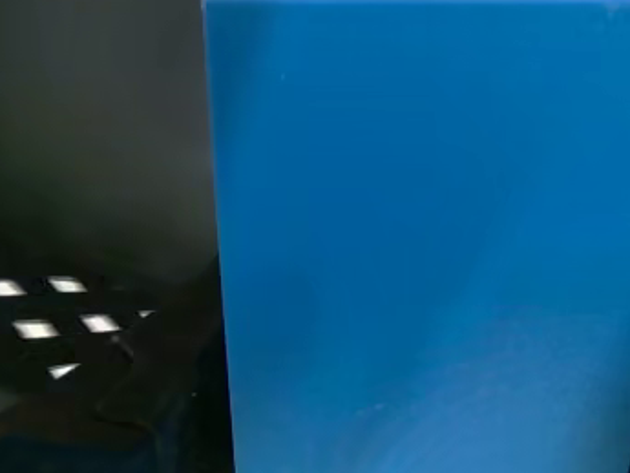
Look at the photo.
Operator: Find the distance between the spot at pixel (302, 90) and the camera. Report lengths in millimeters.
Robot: 56 millimeters.
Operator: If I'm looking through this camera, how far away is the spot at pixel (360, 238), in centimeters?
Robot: 6.3 centimeters.
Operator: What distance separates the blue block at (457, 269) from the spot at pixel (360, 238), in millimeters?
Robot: 9 millimeters.
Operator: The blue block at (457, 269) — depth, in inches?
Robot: 2.5 inches.
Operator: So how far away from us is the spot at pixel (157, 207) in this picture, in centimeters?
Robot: 22.0 centimeters.
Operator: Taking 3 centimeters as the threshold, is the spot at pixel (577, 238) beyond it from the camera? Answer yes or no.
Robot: Yes.
